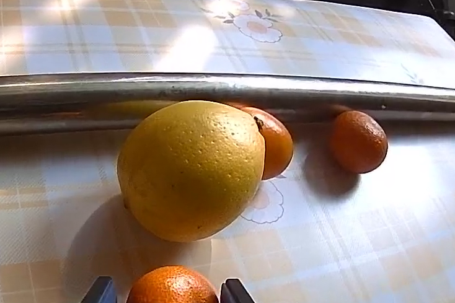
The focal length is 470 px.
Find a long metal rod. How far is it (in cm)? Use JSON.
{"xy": [68, 101], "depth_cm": 20.3}
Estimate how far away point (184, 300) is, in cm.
13.8
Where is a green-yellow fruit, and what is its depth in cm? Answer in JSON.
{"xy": [192, 160], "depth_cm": 16.7}
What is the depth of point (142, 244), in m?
0.20
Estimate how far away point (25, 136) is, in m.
0.21
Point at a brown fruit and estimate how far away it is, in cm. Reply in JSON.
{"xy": [357, 144], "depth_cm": 24.5}
